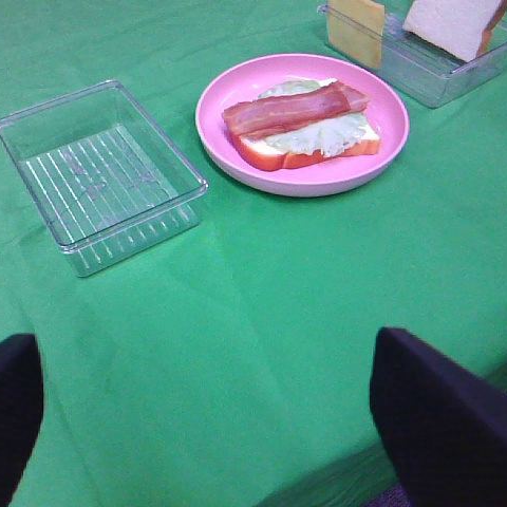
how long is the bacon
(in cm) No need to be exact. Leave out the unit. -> 15
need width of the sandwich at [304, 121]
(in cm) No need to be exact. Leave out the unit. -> 14
